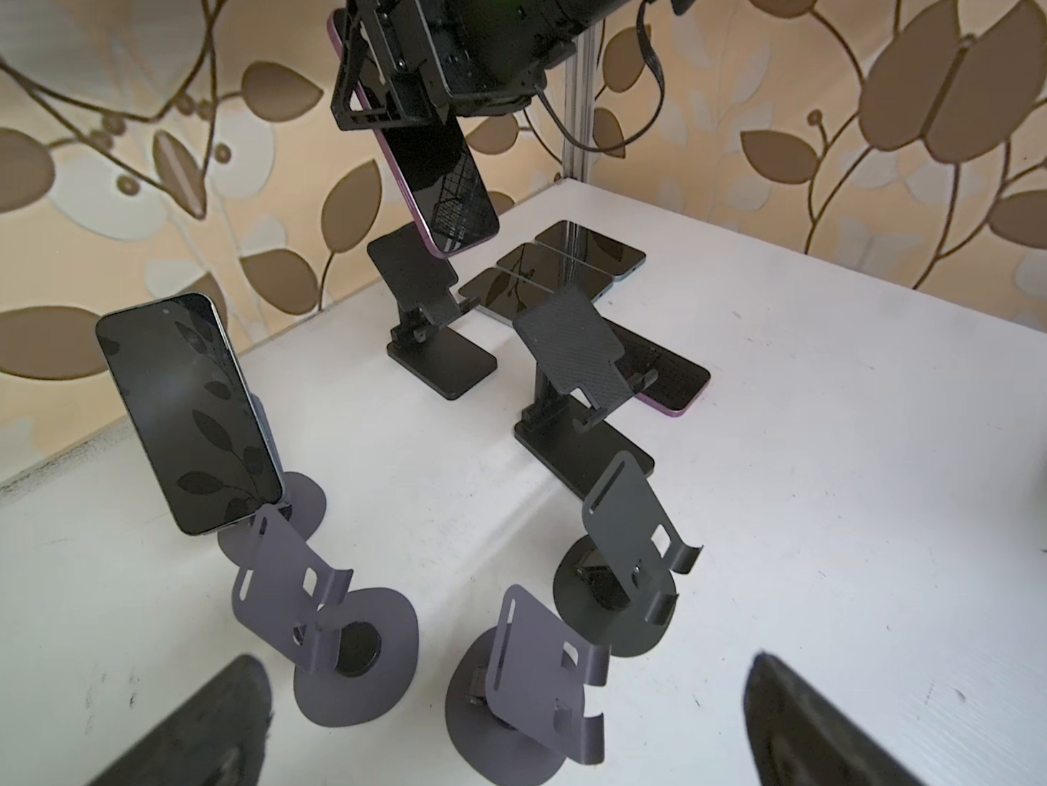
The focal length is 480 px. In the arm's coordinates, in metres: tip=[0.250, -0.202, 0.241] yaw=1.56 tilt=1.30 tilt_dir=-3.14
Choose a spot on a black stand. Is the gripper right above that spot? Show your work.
Black stand: pixel (435, 354)
Spot straight below the gripper: below the picture
Offset right in the picture ≈ -0.085 m
Offset up in the picture ≈ 0.387 m
Picture right, in the arm's axes = (cos(yaw), sin(yaw)) = (cos(1.56), sin(1.56)) = (0.011, 1.000)
Picture up, in the arm's axes = (-sin(yaw), cos(yaw)) = (-1.000, 0.011)
Move = offset right × picture right + offset up × picture up = -0.085 × (0.011, 1.000) + 0.387 × (-1.000, 0.011) = (-0.388, -0.081) m
Goal = tip + move = (0.250, -0.202) + (-0.388, -0.081) = (-0.138, -0.283) m
Length of the move = √((-0.388)² + (-0.081)²) = 0.396 m
Lined up (within 0.02 m)? 0.396 ≥ 0.02, so no
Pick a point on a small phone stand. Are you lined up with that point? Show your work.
Small phone stand: pixel (517, 719)
Spot straight below the gripper: below the picture
Offset right in the picture ≈ -0.003 m
Offset up in the picture ≈ 0.040 m
Picture right, in the arm's axes = (cos(yaw), sin(yaw)) = (cos(1.56), sin(1.56)) = (0.011, 1.000)
Picture up, in the arm's axes = (-sin(yaw), cos(yaw)) = (-1.000, 0.011)
Move = offset right × picture right + offset up × picture up = -0.003 × (0.011, 1.000) + 0.040 × (-1.000, 0.011) = (-0.040, -0.003) m
Goal = tip + move = (0.250, -0.202) + (-0.040, -0.003) = (0.210, -0.205) m
Length of the move = √((-0.040)² + (-0.003)²) = 0.040 m
Lined up (within 0.02 m)? 0.040 ≥ 0.02, so no
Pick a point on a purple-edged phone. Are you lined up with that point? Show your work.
Purple-edged phone: pixel (431, 160)
Spot straight below the gripper: below the picture
Offset right in the picture ≈ -0.047 m
Offset up in the picture ≈ 0.302 m
Picture right, in the arm's axes = (cos(yaw), sin(yaw)) = (cos(1.56), sin(1.56)) = (0.011, 1.000)
Picture up, in the arm's axes = (-sin(yaw), cos(yaw)) = (-1.000, 0.011)
Move = offset right × picture right + offset up × picture up = -0.047 × (0.011, 1.000) + 0.302 × (-1.000, 0.011) = (-0.303, -0.044) m
Goal = tip + move = (0.250, -0.202) + (-0.303, -0.044) = (-0.053, -0.246) m
Length of the move = √((-0.303)² + (-0.044)²) = 0.306 m
Lined up (within 0.02 m)? 0.306 ≥ 0.02, so no
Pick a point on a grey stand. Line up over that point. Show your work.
Grey stand: pixel (612, 620)
Spot straight below the gripper: below the picture
Offset right in the picture ≈ 0.061 m
Offset up in the picture ≈ 0.116 m
Picture right, in the arm's axes = (cos(yaw), sin(yaw)) = (cos(1.56), sin(1.56)) = (0.011, 1.000)
Picture up, in the arm's axes = (-sin(yaw), cos(yaw)) = (-1.000, 0.011)
Move = offset right × picture right + offset up × picture up = 0.061 × (0.011, 1.000) + 0.116 × (-1.000, 0.011) = (-0.115, 0.062) m
Goal = tip + move = (0.250, -0.202) + (-0.115, 0.062) = (0.135, -0.140) m
Length of the move = √((-0.115)² + 0.062²) = 0.131 m
Already lined up (within 0.02 m)? 0.131 ≥ 0.02, so no
